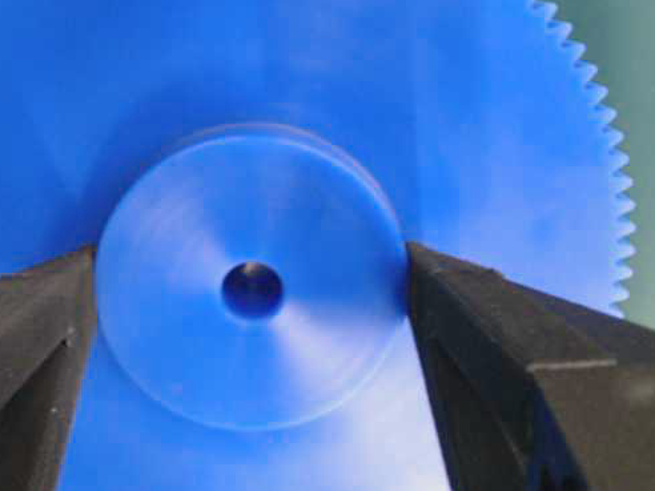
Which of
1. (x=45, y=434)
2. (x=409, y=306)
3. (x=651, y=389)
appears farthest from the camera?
(x=409, y=306)

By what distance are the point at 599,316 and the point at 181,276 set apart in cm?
7.9

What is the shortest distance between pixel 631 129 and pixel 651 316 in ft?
0.202

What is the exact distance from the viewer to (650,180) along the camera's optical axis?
0.855 ft

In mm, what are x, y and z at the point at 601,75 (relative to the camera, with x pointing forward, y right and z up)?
(251, 80, 50)

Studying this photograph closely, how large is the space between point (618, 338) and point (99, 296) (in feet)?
0.319

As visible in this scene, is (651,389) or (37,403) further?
(37,403)

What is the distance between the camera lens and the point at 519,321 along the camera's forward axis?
0.388 feet

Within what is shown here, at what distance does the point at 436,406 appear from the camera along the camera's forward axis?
14.6 centimetres

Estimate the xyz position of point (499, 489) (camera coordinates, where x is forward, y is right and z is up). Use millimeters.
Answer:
(124, 25, -35)

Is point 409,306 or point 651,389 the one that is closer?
point 651,389

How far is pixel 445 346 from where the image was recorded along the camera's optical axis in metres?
0.140

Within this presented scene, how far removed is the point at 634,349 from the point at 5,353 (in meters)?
0.082

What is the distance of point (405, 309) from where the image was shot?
0.165 m

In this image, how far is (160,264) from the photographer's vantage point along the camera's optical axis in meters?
0.163

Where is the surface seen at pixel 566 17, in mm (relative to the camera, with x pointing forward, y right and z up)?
(246, 69, 65)

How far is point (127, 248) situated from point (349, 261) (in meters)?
0.043

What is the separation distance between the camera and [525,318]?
0.391 ft

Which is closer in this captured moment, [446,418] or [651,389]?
[651,389]

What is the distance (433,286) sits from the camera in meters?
0.142

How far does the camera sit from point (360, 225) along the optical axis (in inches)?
6.38

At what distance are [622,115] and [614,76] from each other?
12 millimetres

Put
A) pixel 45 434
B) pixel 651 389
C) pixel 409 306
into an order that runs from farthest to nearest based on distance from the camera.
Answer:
pixel 409 306, pixel 45 434, pixel 651 389
